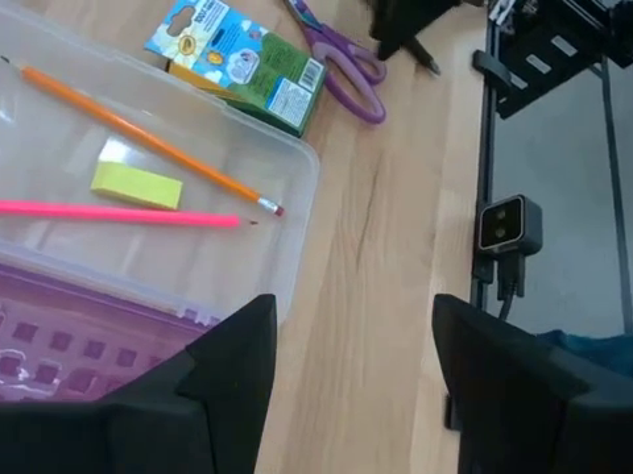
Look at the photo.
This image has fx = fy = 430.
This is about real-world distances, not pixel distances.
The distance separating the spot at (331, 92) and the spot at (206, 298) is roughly 209 mm.
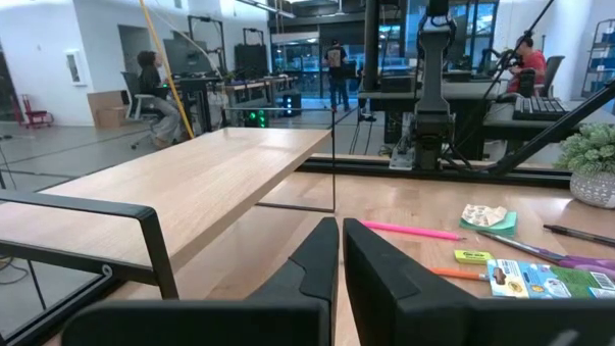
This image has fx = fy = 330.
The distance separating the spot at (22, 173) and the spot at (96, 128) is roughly 2005 mm.
